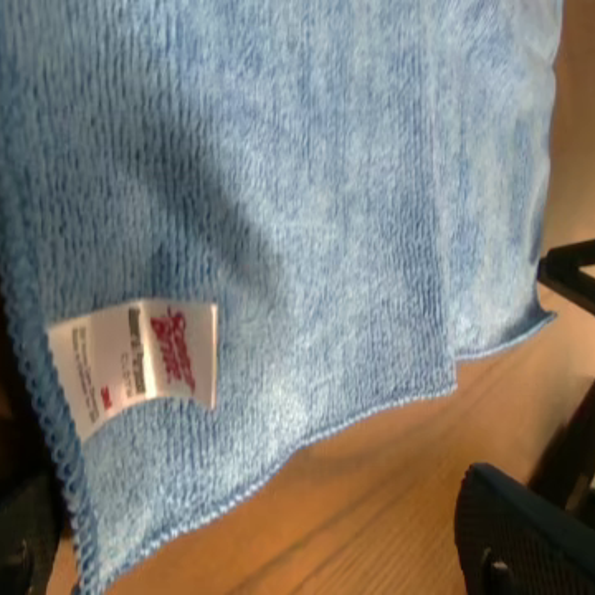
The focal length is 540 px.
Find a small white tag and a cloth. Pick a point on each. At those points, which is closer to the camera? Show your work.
Small white tag: at (134, 352), depth ≈ 10.3 cm
Cloth: at (266, 157), depth ≈ 12.8 cm
Depths: 10.3 < 12.8
Answer: small white tag
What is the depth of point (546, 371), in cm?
35.8
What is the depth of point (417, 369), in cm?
18.7
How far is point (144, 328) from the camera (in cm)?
10.5
